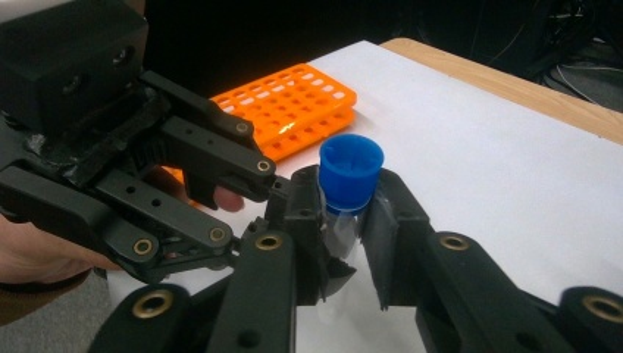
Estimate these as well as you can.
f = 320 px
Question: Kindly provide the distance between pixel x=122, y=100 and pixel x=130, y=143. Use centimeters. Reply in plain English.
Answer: Pixel x=122, y=100 and pixel x=130, y=143 are 2.0 cm apart.

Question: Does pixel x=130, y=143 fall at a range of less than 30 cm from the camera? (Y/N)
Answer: Y.

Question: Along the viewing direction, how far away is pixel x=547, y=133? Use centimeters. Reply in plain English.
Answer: The estimated depth of pixel x=547, y=133 from the camera is 36.0 cm.

